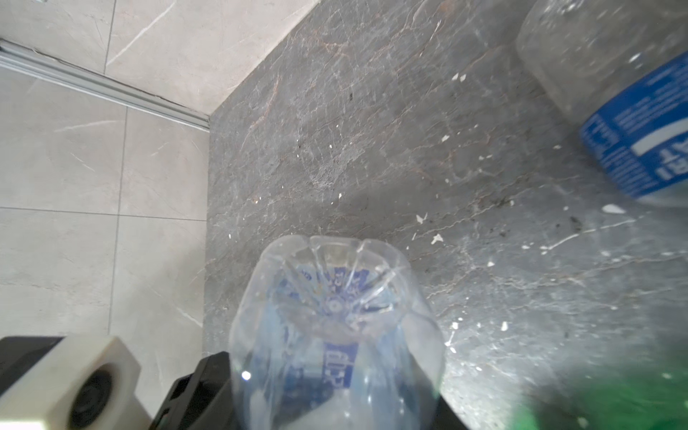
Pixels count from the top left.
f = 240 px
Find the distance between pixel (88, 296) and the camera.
about 54 cm
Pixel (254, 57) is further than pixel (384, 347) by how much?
about 44 cm
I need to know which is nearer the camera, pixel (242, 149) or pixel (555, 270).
pixel (555, 270)
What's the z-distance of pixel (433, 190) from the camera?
about 23 cm
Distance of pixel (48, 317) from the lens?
about 49 cm
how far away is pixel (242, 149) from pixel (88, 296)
about 46 cm
